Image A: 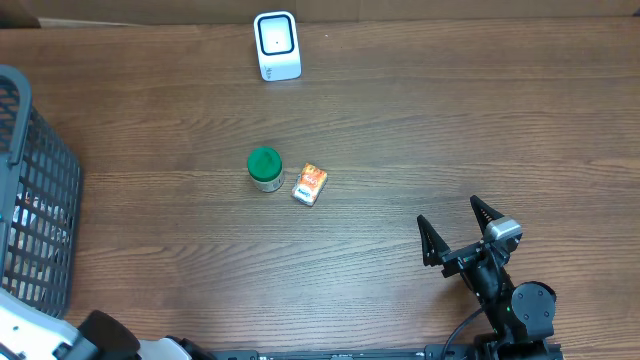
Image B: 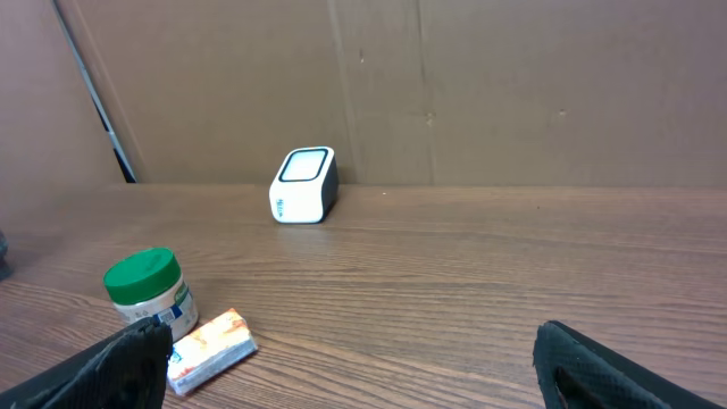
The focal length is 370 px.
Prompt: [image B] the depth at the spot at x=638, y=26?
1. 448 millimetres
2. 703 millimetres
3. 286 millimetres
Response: 1. 448 millimetres

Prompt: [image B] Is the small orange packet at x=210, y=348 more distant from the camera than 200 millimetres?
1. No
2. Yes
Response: 2. Yes

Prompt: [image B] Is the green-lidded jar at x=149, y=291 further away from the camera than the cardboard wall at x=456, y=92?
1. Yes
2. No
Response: 2. No

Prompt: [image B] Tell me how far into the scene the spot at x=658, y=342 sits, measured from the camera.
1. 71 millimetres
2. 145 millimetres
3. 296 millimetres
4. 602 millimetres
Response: 3. 296 millimetres

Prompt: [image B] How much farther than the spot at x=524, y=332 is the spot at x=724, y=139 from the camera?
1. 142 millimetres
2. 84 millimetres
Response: 1. 142 millimetres

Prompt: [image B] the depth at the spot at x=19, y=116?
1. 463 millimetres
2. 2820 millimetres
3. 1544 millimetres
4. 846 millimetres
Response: 4. 846 millimetres

